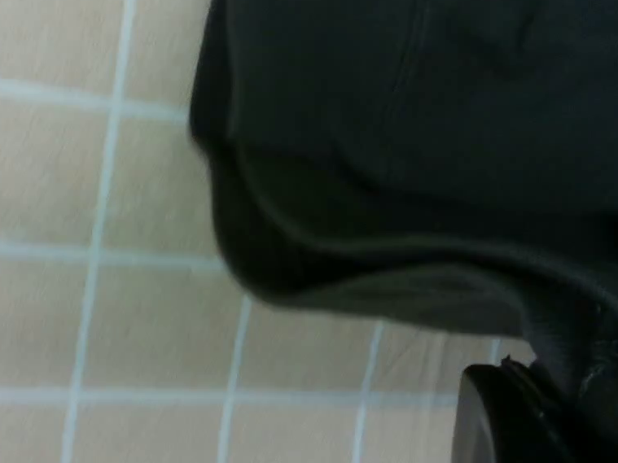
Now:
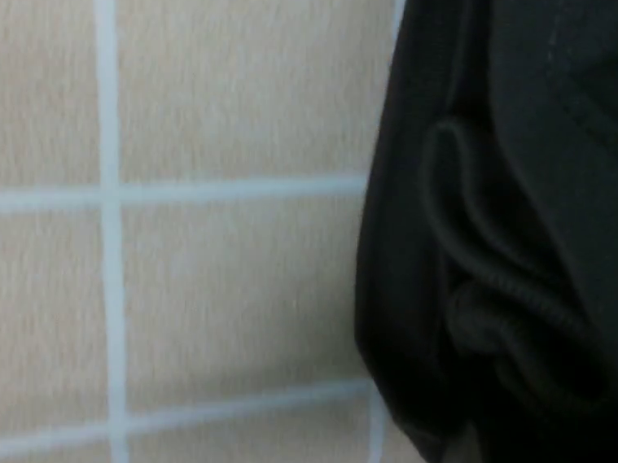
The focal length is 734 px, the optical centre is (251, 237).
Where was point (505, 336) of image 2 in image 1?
moved
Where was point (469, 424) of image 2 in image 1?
on the gripper
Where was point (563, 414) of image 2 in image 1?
on the gripper
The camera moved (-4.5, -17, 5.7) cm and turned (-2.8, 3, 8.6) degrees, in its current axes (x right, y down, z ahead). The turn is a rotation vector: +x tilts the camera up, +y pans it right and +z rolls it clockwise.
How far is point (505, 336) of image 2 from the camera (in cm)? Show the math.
In image 1: it moved, so can't triangulate
Estimated depth ~ 10.7 cm
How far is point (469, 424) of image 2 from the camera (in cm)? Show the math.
In image 1: it moves with the camera, so can't triangulate
Estimated depth ~ 9.8 cm
